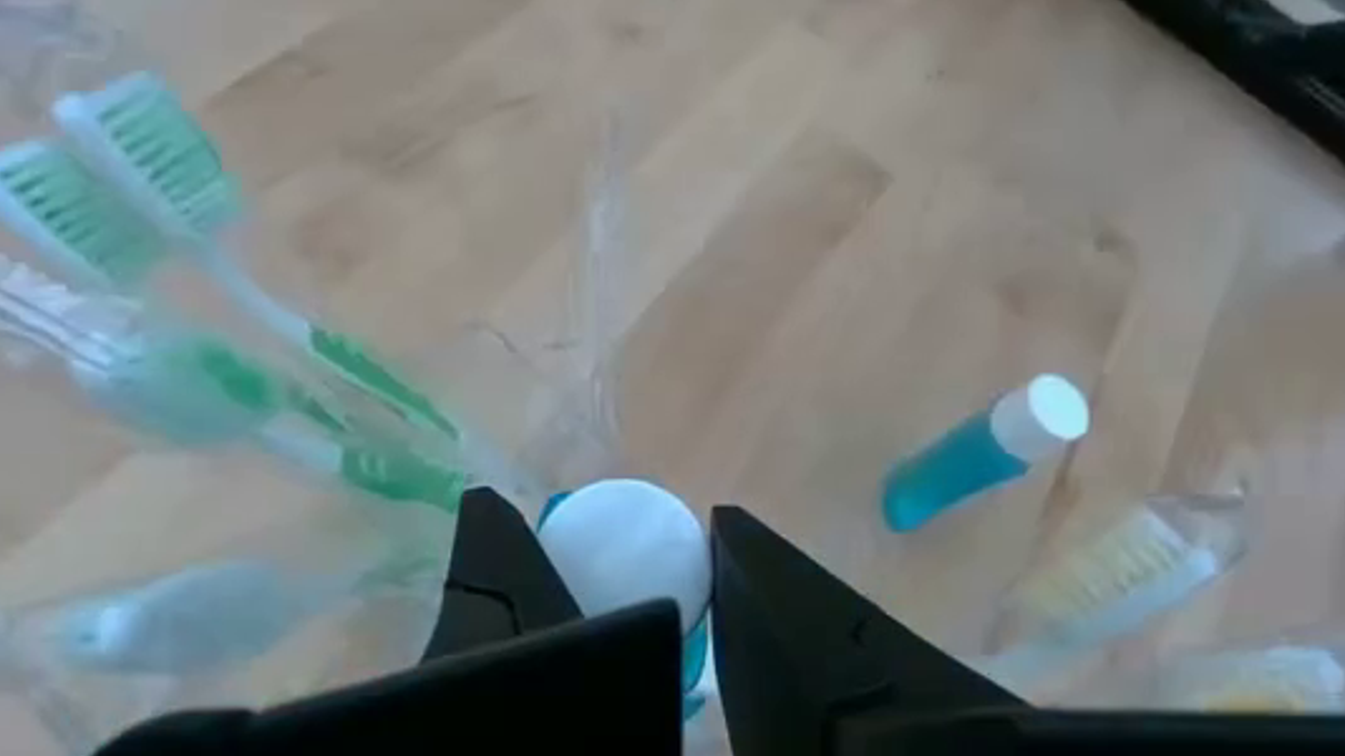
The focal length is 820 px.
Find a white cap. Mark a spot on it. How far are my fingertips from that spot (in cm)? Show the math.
Where the fingertips would meet: at (707, 533), depth: about 11.0 cm
White cap: at (1041, 412), depth: about 26.2 cm
Forward = object depth - fingertip depth = 26.2 - 11.0 = 15.2 cm
Right of the fingertips: about 12.2 cm
Down from the fingertips: about -1.2 cm
Straight-line distance = sqrt(forward^2 + right^2 + down^2) = sqrt(15.2^2 + 12.2^2 + (-1.2)^2) = 19.5 cm
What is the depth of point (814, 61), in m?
0.439
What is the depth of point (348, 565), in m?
0.270
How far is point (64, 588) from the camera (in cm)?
24.5
